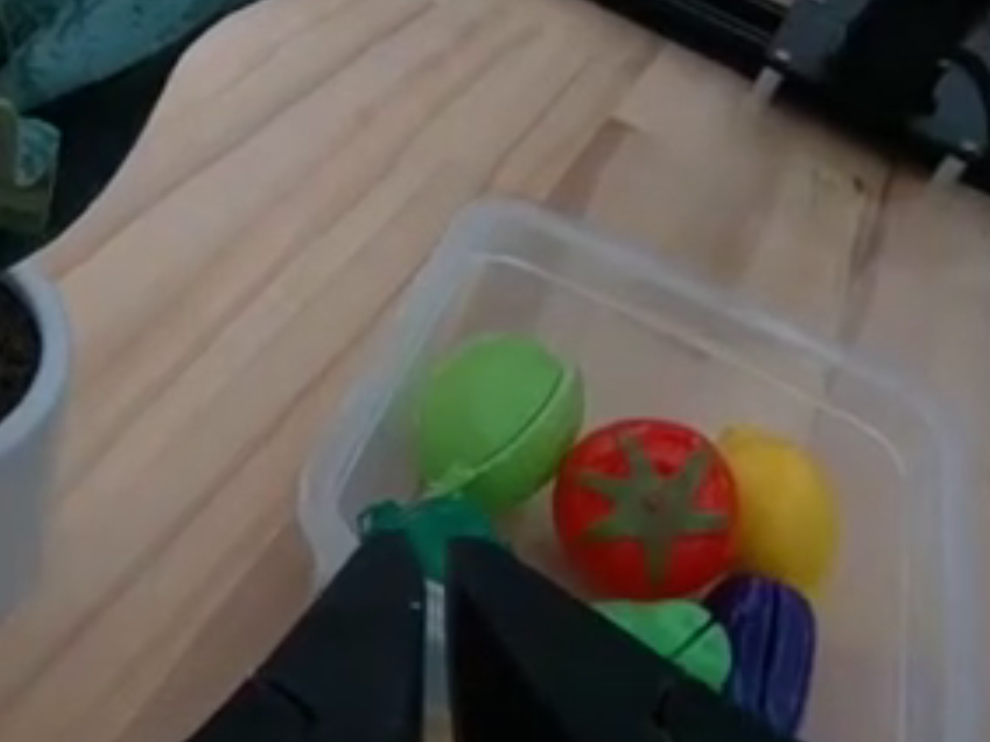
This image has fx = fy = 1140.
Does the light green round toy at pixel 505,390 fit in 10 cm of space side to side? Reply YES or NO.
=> YES.
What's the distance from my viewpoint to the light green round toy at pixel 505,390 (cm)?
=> I'd estimate 35.2 cm.
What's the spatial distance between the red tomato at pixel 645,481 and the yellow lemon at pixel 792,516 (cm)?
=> Looks like 5.5 cm.
